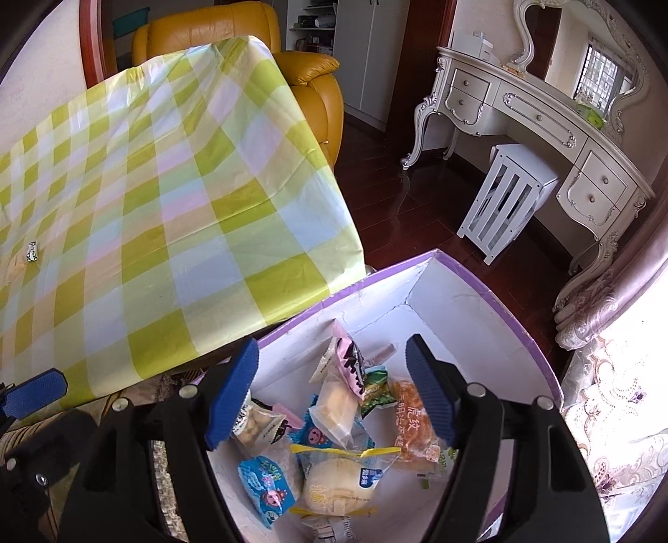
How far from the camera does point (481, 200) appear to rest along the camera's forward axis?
3.031 ft

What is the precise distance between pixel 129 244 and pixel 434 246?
111.9 cm

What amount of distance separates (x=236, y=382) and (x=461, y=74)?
1.372 metres

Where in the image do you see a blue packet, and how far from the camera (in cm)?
(267, 485), 15.6 cm

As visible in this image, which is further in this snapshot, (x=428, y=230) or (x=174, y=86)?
(x=428, y=230)

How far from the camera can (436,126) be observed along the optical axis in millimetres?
1301

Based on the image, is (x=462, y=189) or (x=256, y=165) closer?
(x=256, y=165)

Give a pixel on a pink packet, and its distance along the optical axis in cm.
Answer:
(351, 364), 26.1 cm

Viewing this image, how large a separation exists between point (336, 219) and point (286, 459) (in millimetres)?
223

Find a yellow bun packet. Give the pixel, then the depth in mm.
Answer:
[338, 480], 172 mm

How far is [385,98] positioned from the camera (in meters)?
1.502

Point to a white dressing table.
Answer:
[543,117]

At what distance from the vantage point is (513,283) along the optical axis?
1.006 meters

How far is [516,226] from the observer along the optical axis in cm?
83.6

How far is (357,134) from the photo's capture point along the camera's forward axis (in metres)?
1.698

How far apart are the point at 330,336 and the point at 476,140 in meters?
1.674

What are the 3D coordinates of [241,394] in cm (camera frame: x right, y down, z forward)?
(-3.5, 4.5, 8.6)

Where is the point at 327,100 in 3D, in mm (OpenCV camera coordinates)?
(-22, -713, 877)

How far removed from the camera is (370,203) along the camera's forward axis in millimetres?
1225

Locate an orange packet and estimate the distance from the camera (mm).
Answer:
[413,422], 220 mm

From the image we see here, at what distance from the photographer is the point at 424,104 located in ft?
3.474

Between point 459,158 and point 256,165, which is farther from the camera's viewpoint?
point 459,158
